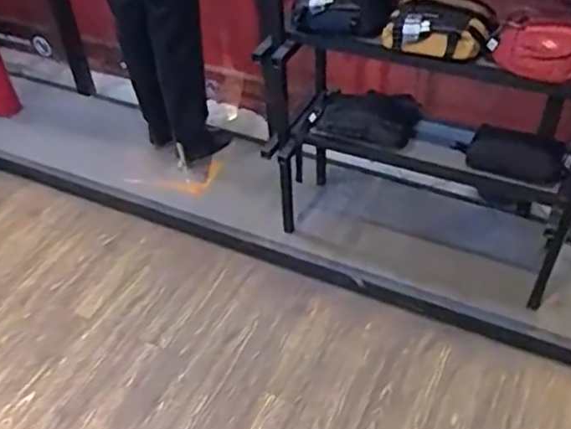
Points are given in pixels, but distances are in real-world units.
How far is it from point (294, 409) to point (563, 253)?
3.063 feet

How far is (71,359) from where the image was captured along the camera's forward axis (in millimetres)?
1893

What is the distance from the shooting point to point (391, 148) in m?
1.77

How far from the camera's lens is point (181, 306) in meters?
2.01

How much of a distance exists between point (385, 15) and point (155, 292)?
1107 millimetres

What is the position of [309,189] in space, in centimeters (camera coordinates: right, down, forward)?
(8.3, -8.2, 217.1)

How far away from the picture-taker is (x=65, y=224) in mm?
2332

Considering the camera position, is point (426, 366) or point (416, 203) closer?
point (426, 366)

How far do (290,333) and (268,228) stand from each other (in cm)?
39.3

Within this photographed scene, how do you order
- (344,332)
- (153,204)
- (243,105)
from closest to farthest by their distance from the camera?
(344,332) → (153,204) → (243,105)

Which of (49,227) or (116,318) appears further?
(49,227)

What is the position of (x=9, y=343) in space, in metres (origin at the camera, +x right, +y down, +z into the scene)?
(-0.845, 0.399, 1.933)

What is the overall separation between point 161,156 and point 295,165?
0.69 meters

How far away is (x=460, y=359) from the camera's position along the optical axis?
5.924ft

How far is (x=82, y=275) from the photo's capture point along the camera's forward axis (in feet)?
6.99

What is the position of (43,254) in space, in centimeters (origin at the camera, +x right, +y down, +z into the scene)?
(-83.3, 14.0, 219.8)

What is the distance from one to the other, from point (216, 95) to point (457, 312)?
132.5 cm

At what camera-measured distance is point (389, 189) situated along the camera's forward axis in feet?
7.40

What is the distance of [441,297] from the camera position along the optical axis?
1.99 meters

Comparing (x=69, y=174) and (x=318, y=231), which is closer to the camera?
(x=318, y=231)

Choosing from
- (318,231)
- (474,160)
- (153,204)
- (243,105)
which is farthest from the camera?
(243,105)

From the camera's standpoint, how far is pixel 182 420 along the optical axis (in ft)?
5.60

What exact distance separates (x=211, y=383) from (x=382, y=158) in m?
0.81
